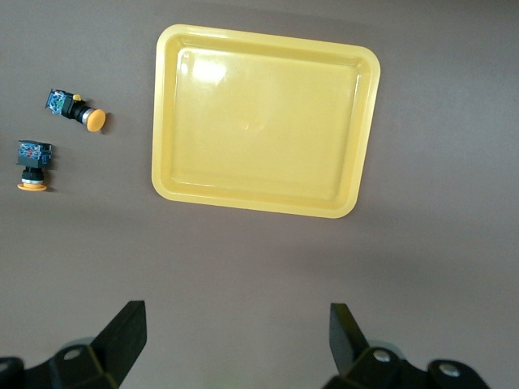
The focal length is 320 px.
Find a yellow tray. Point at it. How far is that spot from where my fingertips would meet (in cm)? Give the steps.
Where the fingertips would meet: at (240, 309), depth ≈ 16.4 cm
Yellow tray: at (262, 125), depth ≈ 50.9 cm
Ahead = object depth − fingertip depth = 50.9 − 16.4 = 34.5 cm
Right of the fingertips ≈ 1.2 cm
Down from the fingertips ≈ -17.4 cm
Total distance = √(ahead² + right² + down²) = √(34.5² + 1.2² + (-17.4)²) = 38.7 cm
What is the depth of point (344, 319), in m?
0.13
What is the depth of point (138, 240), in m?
0.56
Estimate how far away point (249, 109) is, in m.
0.50
